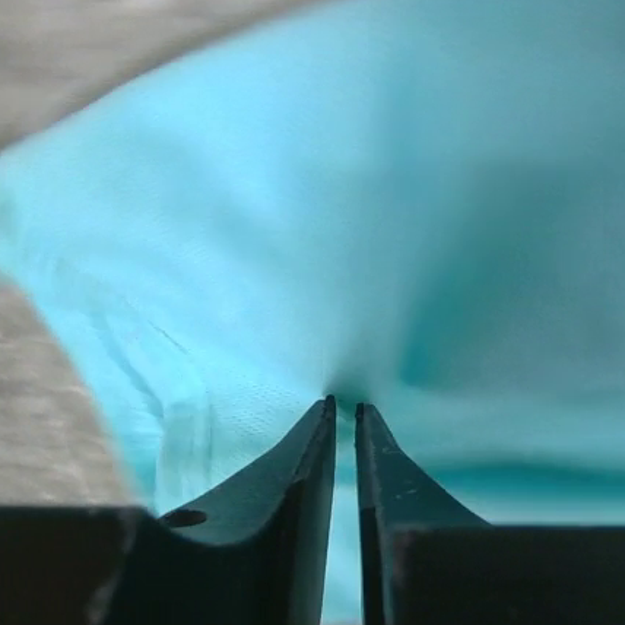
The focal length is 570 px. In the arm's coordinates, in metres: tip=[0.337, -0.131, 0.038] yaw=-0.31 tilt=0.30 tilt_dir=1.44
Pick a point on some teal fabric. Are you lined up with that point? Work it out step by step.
Teal fabric: pixel (530, 222)
Where the gripper would land: (352, 364)
Error right in the picture: about 0.044 m
Error up in the picture: about 0.047 m
Picture right, in the arm's axes = (cos(yaw), sin(yaw)) = (cos(-0.31), sin(-0.31)) = (0.952, -0.305)
Picture up, in the arm's axes = (-sin(yaw), cos(yaw)) = (0.305, 0.952)
Move = error right * picture right + error up * picture up = 0.044 * (0.952, -0.305) + 0.047 * (0.305, 0.952) = (0.056, 0.031) m
Target = tip + move = (0.337, -0.131) + (0.056, 0.031) = (0.393, -0.100) m
Distance to move = sqrt(0.056^2 + 0.031^2) = 0.064 m
Lined up (within 0.02 m)? 0.064 >= 0.02, so no
